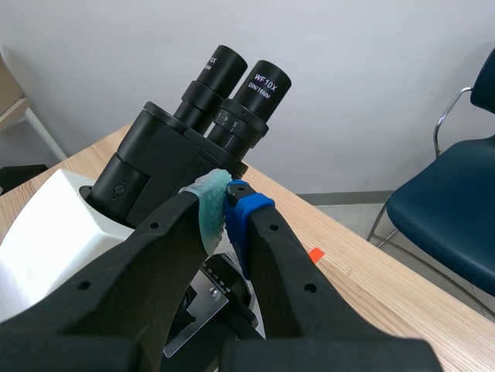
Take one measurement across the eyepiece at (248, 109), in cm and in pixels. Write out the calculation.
Actual span ≈ 6.1 cm
Edges: (223, 148), (277, 67)
Span in pixels = √((277 − 223)² + (148 − 67)²) = 97 px
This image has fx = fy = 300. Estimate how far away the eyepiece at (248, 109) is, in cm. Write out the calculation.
Distance = focal length × actual span ÷ span in pixels = 300 × 6.1 ÷ 97 = 18.9 cm
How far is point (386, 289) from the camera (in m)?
0.444
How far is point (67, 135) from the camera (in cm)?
131.0
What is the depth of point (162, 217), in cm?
9.2
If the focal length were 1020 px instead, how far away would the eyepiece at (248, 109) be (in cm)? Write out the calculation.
Distance = focal length × actual span ÷ span in pixels = 1020 × 6.1 ÷ 97 = 64.1 cm
